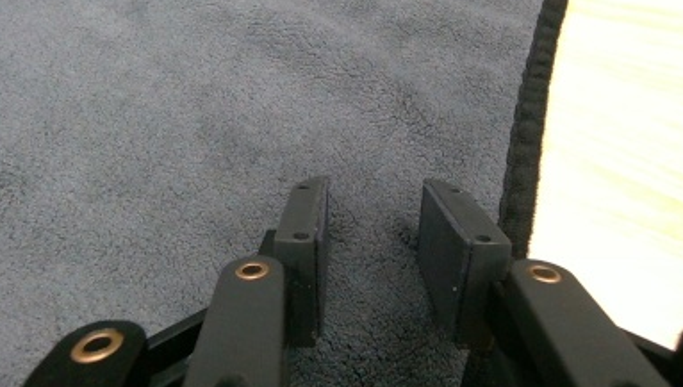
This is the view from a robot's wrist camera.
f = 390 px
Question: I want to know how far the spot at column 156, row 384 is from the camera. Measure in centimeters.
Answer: 5.6

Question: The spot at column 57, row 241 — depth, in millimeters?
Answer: 111

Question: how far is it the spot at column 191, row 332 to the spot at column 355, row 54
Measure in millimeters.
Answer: 126

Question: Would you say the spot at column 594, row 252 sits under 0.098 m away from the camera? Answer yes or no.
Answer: no

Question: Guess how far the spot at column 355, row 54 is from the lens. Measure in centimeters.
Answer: 15.7

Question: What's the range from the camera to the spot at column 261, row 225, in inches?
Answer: 4.5

